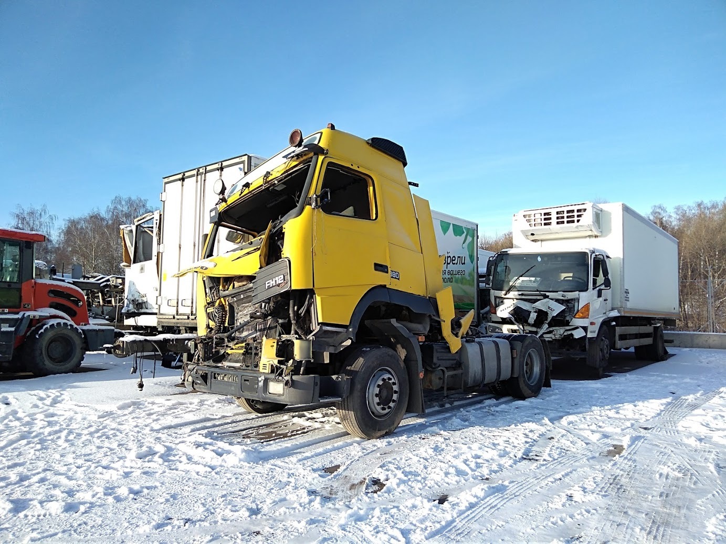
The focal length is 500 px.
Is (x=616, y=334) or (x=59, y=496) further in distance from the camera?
(x=616, y=334)

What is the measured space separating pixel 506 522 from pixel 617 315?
10287 millimetres

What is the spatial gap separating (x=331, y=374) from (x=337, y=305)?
0.83 m

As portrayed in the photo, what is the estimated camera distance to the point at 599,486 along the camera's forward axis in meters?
4.19

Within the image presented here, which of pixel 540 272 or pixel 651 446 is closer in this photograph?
pixel 651 446

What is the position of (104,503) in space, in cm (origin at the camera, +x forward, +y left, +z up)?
(368, 189, -170)

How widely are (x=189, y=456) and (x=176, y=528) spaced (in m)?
1.61

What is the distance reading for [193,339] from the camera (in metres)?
6.52

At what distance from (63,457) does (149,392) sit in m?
3.63

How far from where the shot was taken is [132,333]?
11133 mm

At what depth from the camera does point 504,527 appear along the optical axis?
11.1 feet

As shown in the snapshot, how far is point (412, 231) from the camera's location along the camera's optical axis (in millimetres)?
6539

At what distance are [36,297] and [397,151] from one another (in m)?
8.97

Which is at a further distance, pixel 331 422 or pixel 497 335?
pixel 497 335

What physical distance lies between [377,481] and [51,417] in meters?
4.77

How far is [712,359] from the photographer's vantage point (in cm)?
1524

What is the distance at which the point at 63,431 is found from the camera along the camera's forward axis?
19.0 ft

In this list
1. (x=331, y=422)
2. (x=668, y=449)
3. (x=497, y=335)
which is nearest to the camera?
(x=668, y=449)

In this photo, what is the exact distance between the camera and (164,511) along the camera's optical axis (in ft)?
11.7

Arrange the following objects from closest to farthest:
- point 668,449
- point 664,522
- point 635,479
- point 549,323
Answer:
1. point 664,522
2. point 635,479
3. point 668,449
4. point 549,323

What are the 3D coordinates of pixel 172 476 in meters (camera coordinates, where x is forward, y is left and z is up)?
(4.31, 1.63, -1.75)

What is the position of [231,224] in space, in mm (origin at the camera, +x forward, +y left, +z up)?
(7090, 1849, 665)

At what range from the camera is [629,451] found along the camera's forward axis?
5227 mm
